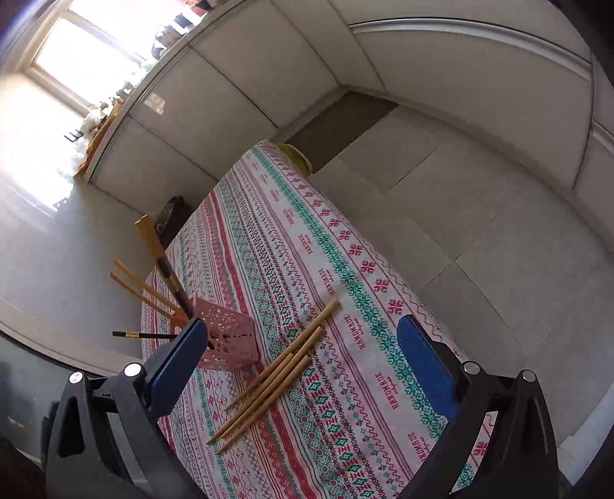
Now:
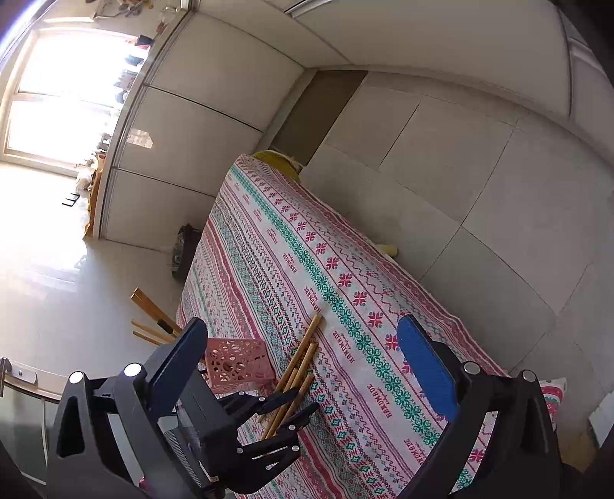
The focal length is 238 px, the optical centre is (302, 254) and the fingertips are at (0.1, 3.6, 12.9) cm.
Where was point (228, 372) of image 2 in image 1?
[213, 341]
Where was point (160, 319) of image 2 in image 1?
[159, 258]
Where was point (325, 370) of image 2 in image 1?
[327, 356]
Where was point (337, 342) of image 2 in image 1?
[348, 327]
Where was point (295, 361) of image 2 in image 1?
[295, 345]
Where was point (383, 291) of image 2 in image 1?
[403, 284]
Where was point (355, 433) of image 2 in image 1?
[351, 427]
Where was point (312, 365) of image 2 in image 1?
[312, 349]
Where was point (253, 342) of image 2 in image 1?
[242, 317]
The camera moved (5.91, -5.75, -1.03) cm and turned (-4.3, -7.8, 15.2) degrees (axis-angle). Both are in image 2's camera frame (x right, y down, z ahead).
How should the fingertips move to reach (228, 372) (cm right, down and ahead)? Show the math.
Same point in image 1: (213, 341)
Lens distortion: too large to triangulate
Depth ≈ 27.9 cm
Right of the camera ≈ -10.0 cm
Down from the camera ≈ 15.8 cm
From the fingertips = (right, down, depth) - fingertips = (-10.0, 15.8, 27.9) - (0.1, 3.6, 12.9) = (-10.1, 12.2, 15.0) cm
Between the fingers? no
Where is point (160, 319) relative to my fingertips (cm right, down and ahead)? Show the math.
Same point in image 1: (159, 258)
Lens distortion: too large to triangulate
Depth ≈ 23.8 cm
Right of the camera ≈ -16.9 cm
Down from the camera ≈ 7.7 cm
From the fingertips = (right, down, depth) - fingertips = (-16.9, 7.7, 23.8) - (0.1, 3.6, 12.9) = (-17.0, 4.1, 10.9) cm
Between the fingers? no
